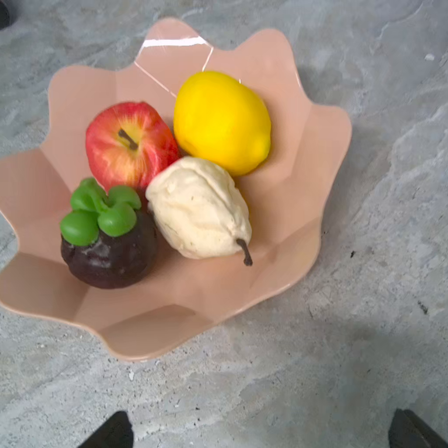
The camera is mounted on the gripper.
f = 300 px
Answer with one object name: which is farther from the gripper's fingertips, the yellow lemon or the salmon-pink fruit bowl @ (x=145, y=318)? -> the yellow lemon
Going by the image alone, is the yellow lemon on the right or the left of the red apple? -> right
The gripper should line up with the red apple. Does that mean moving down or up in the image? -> up
